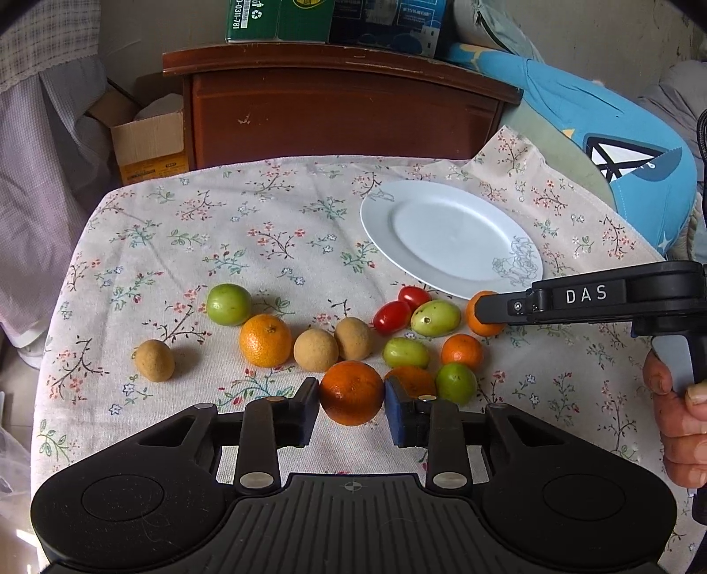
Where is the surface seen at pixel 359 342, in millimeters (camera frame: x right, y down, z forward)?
(3, 24, 206)

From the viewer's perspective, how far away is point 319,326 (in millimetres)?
236

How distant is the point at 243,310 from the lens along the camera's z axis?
213 mm

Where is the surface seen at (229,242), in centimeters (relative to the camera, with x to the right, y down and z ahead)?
(-11.5, -5.8, 28.4)

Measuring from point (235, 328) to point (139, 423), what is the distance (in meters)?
0.10

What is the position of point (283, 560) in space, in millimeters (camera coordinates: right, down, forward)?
(-11, 40, 40)

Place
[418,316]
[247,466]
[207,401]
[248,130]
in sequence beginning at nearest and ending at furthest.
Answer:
[247,466] < [207,401] < [418,316] < [248,130]

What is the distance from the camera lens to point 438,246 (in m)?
0.32

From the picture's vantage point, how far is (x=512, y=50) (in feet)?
1.30

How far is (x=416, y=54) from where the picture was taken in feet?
1.58

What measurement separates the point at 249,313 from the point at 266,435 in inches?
5.92

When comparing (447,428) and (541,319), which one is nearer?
(447,428)

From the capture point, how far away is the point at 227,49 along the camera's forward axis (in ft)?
0.82

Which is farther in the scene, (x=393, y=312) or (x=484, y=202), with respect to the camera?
(x=484, y=202)

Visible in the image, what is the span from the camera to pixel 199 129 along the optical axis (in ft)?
1.06

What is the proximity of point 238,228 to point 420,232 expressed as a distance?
184mm

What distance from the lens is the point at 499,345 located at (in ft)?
0.81

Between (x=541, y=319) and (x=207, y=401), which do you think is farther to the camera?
(x=207, y=401)

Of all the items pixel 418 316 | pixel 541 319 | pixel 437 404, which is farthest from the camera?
pixel 418 316

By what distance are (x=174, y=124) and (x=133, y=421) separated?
44.5 cm

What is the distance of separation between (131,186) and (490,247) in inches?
16.83

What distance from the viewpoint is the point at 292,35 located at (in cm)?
26.3

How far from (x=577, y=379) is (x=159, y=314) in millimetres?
342
